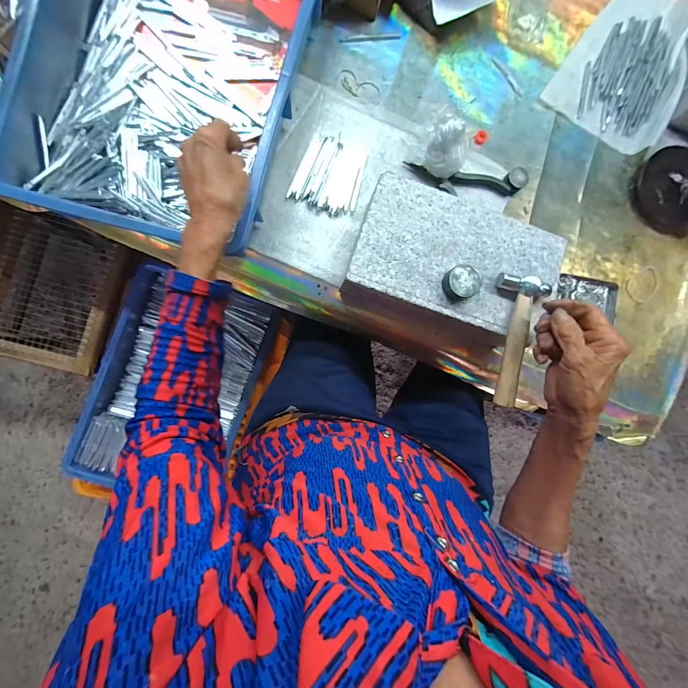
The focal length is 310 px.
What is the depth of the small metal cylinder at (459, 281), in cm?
35.2
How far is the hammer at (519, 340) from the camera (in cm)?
35.0
